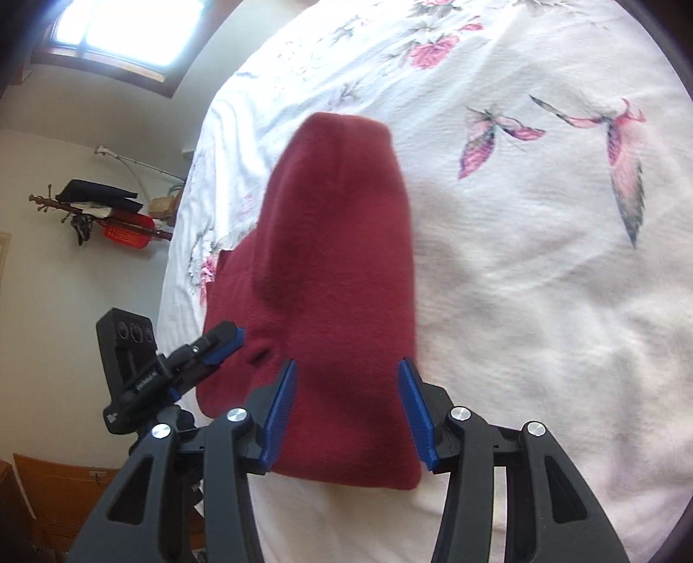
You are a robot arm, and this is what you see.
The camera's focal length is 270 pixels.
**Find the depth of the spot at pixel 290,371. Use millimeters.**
110 millimeters

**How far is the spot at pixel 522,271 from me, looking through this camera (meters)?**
0.139 meters

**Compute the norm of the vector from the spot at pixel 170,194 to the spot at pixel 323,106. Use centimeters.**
246.8 centimeters

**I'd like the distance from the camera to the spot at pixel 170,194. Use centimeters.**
203.8 centimeters

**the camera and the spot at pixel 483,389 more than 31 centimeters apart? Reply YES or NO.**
NO

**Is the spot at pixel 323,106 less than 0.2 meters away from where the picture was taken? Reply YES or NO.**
NO

